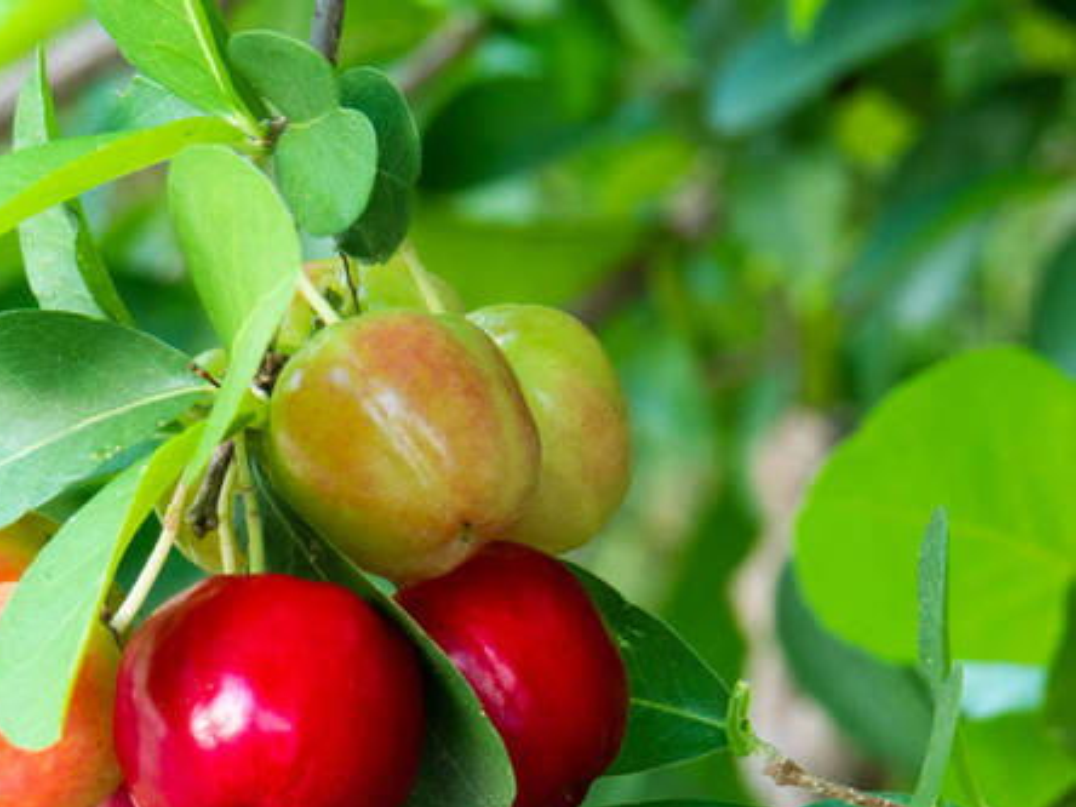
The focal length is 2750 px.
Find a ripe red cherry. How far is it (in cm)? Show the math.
Location: (267, 723)
Edge pixels: (117, 742), (420, 701)
Size in pixels = √((420 − 117)² + (742 − 701)²) = 306 px
Actual size ≈ 2.1 cm
Distance = focal length × actual size ÷ size in pixels = 2750 × 2.1 ÷ 306 = 18.9 cm
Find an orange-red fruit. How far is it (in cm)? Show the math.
Location: (531, 674)
Edge pixels: (483, 548), (580, 803)
Size in pixels = √((580 − 483)² + (803 − 548)²) = 273 px
Actual size ≈ 2.0 cm
Distance = focal length × actual size ÷ size in pixels = 2750 × 2.0 ÷ 273 = 20.1 cm
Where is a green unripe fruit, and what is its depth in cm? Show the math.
Location: (403, 442)
Edge pixels: (294, 357), (510, 524)
Size in pixels = √((510 − 294)² + (524 − 357)²) = 273 px
Actual size ≈ 1.9 cm
Distance = focal length × actual size ÷ size in pixels = 2750 × 1.9 ÷ 273 = 19.1 cm
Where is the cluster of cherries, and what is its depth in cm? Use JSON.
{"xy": [292, 655], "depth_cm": 18.8}
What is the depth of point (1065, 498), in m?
0.28
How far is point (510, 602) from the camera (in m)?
0.20
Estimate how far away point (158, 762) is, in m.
0.19
